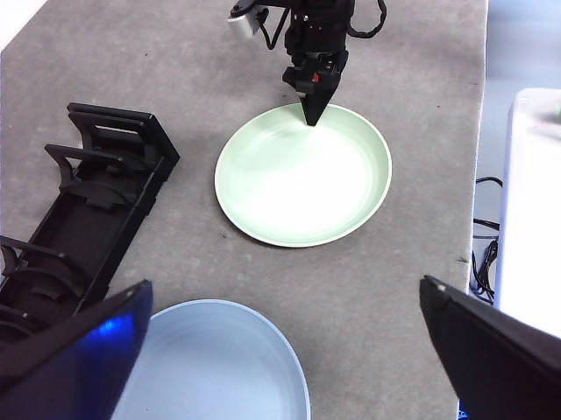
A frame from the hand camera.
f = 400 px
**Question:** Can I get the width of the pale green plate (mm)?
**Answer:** about 198 mm

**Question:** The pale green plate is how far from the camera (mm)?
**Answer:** about 464 mm

